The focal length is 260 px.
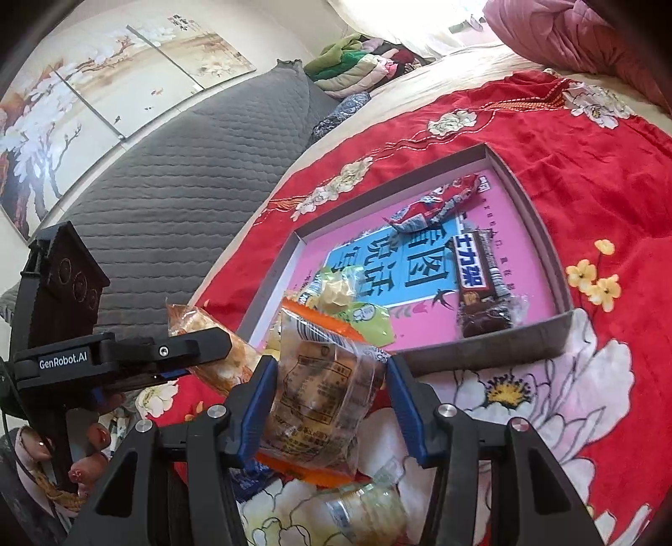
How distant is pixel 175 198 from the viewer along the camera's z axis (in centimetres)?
71.0

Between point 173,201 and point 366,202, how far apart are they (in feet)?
2.360

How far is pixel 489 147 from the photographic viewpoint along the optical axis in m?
0.197

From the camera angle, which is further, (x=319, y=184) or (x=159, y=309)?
(x=159, y=309)

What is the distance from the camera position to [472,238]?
16.3cm

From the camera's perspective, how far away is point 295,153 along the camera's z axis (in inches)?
42.87

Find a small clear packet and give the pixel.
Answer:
(365,507)

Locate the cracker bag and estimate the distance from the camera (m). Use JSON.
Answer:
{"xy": [237, 364], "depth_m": 0.140}

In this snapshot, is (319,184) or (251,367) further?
(319,184)

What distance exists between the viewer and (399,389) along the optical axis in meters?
0.093

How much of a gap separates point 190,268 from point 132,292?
201 mm

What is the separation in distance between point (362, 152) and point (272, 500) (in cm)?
59.2

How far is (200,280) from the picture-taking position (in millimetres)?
729

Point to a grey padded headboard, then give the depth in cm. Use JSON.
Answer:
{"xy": [176, 201], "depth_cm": 71.1}

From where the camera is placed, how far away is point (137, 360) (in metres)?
0.093

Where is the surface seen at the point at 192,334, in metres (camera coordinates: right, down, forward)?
(-0.078, 0.022, 0.126)

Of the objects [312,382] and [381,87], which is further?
[381,87]

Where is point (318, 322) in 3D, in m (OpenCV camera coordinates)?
(-0.007, 0.013, 0.116)

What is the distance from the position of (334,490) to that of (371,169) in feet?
1.405

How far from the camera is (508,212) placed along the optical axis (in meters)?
0.174
